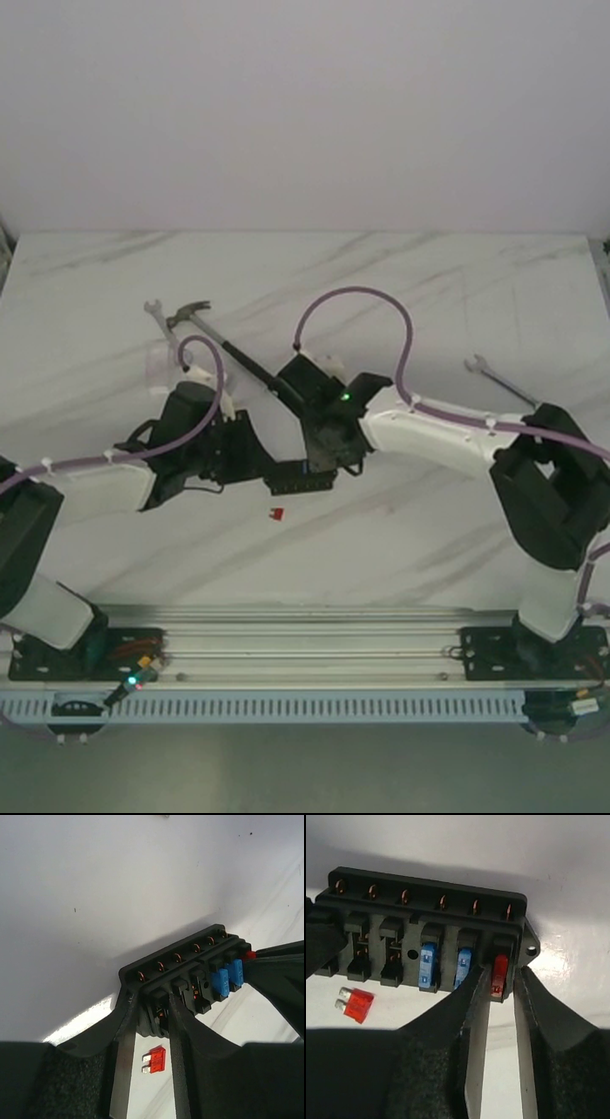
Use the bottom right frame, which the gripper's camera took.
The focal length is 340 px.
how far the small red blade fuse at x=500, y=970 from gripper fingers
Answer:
Around 2 millimetres to the small red blade fuse at x=500, y=970.
